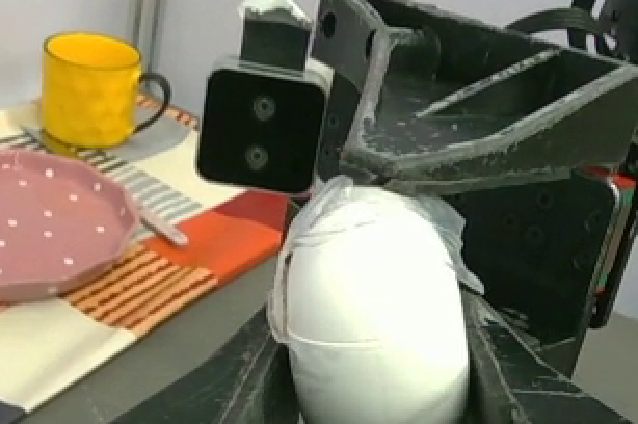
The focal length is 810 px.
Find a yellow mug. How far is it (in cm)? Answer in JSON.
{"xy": [96, 75], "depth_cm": 72.9}
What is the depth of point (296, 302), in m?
0.115
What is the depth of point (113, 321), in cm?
56.2
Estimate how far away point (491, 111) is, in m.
0.178
